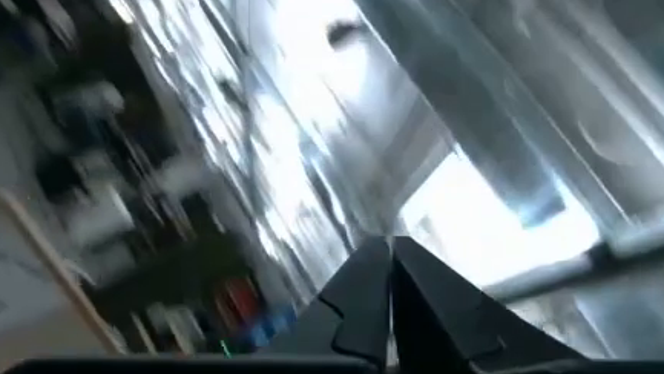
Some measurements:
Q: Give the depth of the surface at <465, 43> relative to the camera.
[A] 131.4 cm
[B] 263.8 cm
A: B
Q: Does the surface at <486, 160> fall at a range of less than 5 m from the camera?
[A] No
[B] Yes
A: B
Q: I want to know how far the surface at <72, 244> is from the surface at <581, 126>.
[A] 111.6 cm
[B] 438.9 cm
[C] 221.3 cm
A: B
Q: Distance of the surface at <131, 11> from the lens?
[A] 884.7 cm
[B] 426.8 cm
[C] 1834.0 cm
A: B
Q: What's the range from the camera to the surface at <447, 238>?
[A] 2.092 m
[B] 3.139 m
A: B
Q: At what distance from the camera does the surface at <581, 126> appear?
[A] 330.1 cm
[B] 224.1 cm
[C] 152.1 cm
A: B
